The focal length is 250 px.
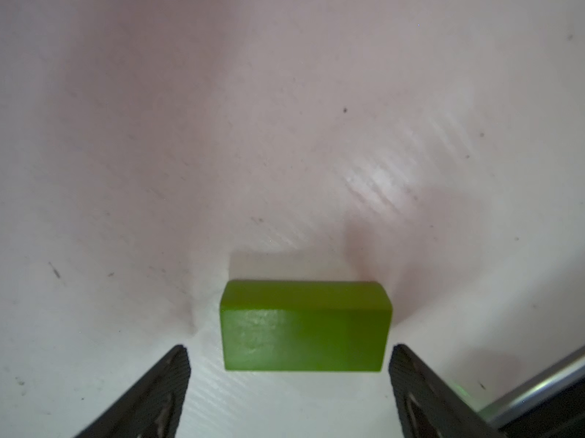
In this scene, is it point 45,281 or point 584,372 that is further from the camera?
point 584,372

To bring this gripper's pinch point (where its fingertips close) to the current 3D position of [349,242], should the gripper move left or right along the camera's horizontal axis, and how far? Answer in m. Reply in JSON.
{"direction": "right", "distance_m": 0.020}

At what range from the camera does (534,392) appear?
0.442ft

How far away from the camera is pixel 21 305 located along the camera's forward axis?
0.331ft

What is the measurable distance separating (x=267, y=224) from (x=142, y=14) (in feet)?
0.220

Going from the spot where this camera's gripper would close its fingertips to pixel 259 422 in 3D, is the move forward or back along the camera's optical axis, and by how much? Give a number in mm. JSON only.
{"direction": "forward", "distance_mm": 32}

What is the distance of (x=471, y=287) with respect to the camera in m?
0.099

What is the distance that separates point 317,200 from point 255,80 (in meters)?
0.040

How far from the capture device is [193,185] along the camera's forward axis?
85mm

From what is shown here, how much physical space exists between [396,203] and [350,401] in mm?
98

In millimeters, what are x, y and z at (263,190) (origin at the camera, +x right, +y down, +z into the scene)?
(-10, -9, 85)

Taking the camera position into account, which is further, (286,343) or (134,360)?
(134,360)

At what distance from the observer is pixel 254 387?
0.119m

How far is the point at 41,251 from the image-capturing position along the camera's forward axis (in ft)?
0.304

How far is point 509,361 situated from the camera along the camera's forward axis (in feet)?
0.403

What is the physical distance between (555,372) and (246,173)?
0.616 ft

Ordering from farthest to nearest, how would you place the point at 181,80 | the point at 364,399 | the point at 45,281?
the point at 364,399 > the point at 45,281 > the point at 181,80

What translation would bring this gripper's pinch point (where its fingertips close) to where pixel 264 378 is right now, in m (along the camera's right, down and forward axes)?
(-0.015, 0.020, 0.021)

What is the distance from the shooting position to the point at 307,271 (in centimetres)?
9.5

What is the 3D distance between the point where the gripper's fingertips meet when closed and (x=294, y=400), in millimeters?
43

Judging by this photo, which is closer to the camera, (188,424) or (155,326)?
(155,326)

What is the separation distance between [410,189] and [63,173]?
118mm

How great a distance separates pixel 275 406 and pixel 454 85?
0.481 ft

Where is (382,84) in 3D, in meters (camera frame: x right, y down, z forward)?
(0.027, -0.038, 0.074)

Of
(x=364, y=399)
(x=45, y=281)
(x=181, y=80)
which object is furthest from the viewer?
(x=364, y=399)

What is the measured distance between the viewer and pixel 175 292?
99mm

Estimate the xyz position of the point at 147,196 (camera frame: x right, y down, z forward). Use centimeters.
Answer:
(-5.0, -0.7, 8.6)
